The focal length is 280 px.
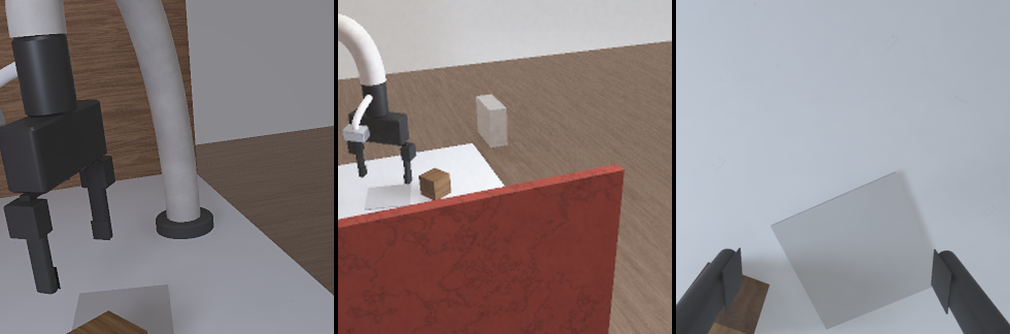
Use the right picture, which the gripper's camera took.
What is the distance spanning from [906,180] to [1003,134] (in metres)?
0.082

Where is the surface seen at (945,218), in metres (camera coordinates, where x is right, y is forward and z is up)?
(0.085, 0.233, -0.043)

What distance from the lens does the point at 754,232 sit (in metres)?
0.227

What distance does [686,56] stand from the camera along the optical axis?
0.640 ft

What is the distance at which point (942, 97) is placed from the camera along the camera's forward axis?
211mm

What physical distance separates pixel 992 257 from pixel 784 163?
193 millimetres

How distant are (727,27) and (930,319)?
11.36 inches

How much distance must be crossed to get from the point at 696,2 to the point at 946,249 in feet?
0.868

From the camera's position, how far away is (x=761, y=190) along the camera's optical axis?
220 mm

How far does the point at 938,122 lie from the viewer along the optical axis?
0.215 metres

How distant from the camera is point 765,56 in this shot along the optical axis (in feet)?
0.650

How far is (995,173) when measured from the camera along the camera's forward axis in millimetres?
227

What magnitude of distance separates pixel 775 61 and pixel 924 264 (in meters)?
0.200

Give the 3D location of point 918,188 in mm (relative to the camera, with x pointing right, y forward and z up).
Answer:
(60, 226, -17)

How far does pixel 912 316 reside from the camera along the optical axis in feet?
0.830

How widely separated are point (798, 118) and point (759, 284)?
0.141 metres

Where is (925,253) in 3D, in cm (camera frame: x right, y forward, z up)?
(6.9, 23.7, -7.2)

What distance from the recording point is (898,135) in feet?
0.708
